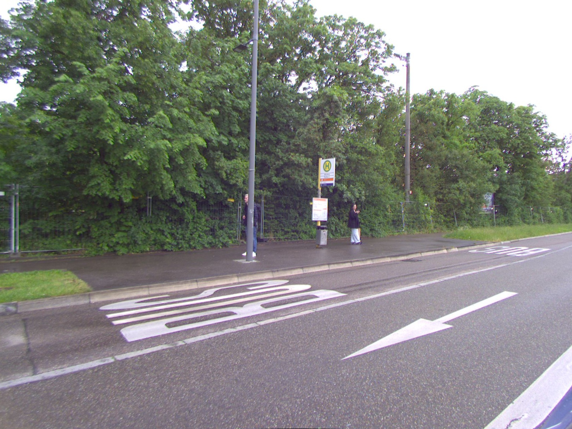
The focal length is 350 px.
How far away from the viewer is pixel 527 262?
35.9ft

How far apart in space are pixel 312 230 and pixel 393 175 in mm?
10672

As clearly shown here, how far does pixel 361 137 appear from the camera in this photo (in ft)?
61.0

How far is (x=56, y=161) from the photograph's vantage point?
948 cm

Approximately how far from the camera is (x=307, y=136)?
49.7 feet

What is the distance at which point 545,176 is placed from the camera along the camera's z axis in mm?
37909

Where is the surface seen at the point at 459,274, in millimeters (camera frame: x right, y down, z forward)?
(4380, 1461, 8802)

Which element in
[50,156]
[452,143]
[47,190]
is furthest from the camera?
[452,143]

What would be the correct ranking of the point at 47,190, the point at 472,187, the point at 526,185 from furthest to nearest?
the point at 526,185 > the point at 472,187 > the point at 47,190

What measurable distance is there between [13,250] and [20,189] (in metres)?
1.62

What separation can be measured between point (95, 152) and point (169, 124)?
4218mm

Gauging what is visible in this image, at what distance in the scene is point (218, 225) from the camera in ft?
45.9

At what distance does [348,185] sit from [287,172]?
14.5 feet

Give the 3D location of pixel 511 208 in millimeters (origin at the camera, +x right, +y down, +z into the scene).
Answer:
(21098, -505, 32352)

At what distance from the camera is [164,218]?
12931 millimetres

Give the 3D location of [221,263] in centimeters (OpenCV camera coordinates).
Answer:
(-168, 125, 944)

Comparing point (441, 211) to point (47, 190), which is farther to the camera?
point (441, 211)

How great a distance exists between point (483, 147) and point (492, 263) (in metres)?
26.6

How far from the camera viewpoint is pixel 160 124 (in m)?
10.0

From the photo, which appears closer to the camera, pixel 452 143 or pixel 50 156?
pixel 50 156

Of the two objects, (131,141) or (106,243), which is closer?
(131,141)

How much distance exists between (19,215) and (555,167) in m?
56.8

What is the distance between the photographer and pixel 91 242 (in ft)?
36.3
